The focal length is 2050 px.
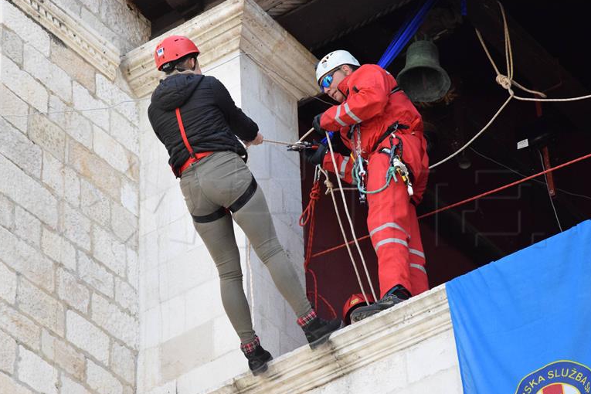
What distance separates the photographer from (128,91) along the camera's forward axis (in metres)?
13.5

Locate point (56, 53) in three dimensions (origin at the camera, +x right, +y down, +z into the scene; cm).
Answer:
(-147, -88, 1263)

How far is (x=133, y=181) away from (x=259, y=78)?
3.49 ft

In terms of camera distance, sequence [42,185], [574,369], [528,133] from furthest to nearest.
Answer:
[528,133] > [42,185] > [574,369]

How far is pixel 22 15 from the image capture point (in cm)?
1241

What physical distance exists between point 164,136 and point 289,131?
2444mm

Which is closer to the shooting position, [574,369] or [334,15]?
[574,369]

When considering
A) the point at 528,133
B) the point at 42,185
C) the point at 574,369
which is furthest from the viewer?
the point at 528,133

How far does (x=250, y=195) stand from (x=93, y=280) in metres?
1.67

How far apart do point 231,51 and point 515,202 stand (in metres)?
5.00

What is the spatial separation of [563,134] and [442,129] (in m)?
1.77

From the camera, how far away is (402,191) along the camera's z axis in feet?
37.3

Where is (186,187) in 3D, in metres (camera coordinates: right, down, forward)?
(-0.58, -0.05, 10.90)

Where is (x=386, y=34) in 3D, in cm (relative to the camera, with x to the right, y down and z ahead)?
(65, -115, 1450)

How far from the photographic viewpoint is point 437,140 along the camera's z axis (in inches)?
561

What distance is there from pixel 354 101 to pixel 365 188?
52 centimetres

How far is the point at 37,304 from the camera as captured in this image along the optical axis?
11.3 metres

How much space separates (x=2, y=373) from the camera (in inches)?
422

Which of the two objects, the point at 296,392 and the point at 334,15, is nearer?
the point at 296,392

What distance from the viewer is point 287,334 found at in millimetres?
12094

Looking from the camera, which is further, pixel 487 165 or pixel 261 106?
pixel 487 165

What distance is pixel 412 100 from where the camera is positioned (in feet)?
42.8

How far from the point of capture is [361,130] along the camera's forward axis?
469 inches
